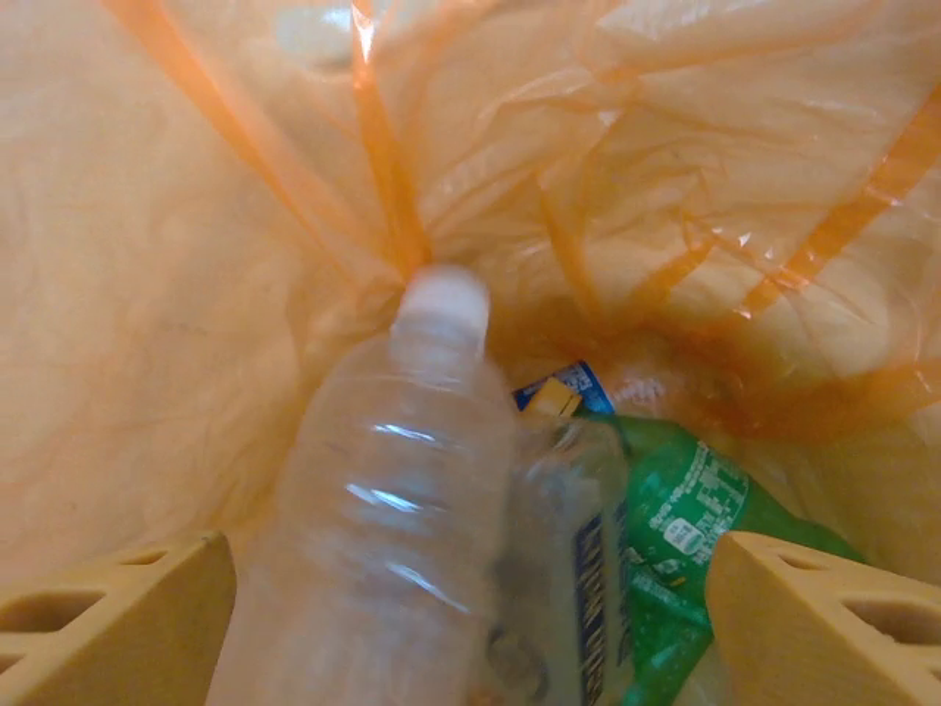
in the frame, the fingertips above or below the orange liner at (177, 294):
below
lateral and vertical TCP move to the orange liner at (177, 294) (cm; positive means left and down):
6.6, -2.6
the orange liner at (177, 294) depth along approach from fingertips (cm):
5.0
